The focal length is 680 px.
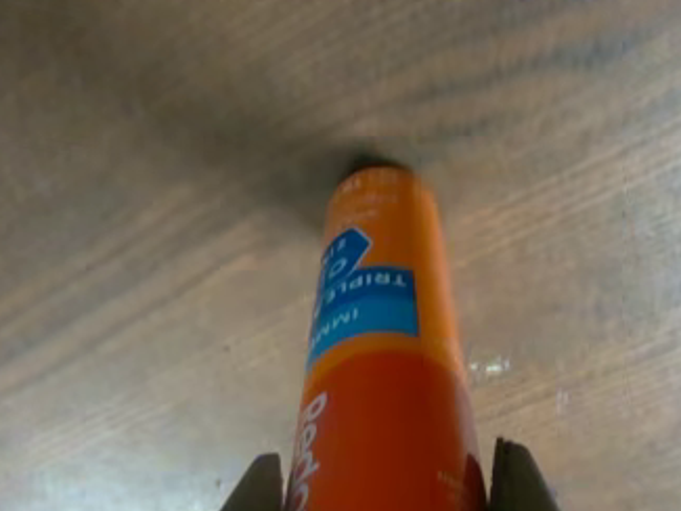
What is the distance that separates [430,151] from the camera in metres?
0.163

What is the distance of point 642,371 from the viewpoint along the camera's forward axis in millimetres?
178

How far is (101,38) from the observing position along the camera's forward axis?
0.537 ft

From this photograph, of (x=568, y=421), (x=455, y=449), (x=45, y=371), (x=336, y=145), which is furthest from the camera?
(x=45, y=371)

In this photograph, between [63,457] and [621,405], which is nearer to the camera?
[621,405]

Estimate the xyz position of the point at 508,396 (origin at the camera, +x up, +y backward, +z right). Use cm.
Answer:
(-3.9, -18.7, 4.6)

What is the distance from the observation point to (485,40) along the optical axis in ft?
0.494

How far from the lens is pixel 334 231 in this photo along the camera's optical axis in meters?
0.140

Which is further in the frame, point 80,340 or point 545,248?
point 80,340

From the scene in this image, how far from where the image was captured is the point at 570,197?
0.162 meters

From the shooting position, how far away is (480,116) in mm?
158

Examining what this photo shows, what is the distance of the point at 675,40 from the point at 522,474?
0.111 metres

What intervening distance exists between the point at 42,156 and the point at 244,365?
0.079 meters

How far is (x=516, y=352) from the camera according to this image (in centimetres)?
18.1

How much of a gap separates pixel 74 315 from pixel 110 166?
0.160 feet

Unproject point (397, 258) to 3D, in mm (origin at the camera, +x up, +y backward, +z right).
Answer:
(-1, -120, 10)

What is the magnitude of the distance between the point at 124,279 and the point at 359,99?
0.275 feet

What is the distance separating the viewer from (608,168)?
0.158 m

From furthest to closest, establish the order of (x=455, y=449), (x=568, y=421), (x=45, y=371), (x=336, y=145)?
1. (x=45, y=371)
2. (x=568, y=421)
3. (x=336, y=145)
4. (x=455, y=449)

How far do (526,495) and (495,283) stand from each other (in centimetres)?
10.5

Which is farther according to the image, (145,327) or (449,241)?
(145,327)

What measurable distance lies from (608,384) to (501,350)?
0.030 m

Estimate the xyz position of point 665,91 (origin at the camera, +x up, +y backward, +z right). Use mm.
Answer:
(37, -149, 72)
